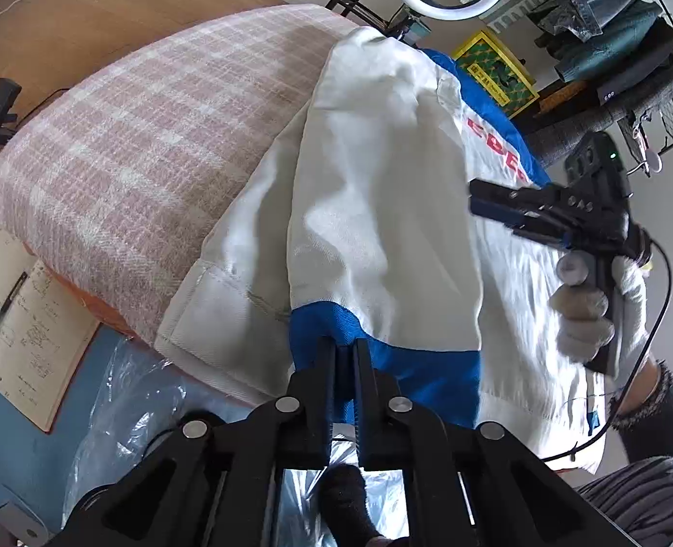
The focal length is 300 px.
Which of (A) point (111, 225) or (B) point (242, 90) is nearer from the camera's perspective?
(A) point (111, 225)

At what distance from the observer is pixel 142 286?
0.375 ft

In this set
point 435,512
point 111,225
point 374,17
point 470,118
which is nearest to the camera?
point 435,512

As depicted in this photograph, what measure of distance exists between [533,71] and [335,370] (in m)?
1.409

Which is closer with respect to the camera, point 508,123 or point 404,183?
point 404,183

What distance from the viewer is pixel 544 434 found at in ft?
0.683

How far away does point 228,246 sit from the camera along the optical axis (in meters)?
0.126

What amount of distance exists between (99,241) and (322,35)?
0.391 meters

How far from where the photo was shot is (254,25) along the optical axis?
0.247m

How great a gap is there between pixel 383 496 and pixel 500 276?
43.6 cm

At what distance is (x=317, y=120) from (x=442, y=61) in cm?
41.7

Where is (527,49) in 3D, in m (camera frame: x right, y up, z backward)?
(0.793, 0.934, -0.771)

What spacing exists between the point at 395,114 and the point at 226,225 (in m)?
0.202

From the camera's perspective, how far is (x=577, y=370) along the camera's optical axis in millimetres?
319

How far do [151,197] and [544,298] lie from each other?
42.1 centimetres

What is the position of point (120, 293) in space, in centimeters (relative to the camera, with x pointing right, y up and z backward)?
(-10.3, -0.9, -11.4)

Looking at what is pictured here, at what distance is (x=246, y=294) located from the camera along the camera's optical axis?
0.124 m

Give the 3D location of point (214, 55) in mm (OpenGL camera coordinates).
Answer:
(-108, 191, -192)

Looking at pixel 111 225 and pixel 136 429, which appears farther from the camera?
pixel 136 429

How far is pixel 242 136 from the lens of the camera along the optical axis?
6.75 inches

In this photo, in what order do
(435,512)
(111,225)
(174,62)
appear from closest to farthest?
1. (435,512)
2. (111,225)
3. (174,62)

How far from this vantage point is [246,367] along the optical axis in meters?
0.115

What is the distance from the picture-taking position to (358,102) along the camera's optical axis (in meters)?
0.227
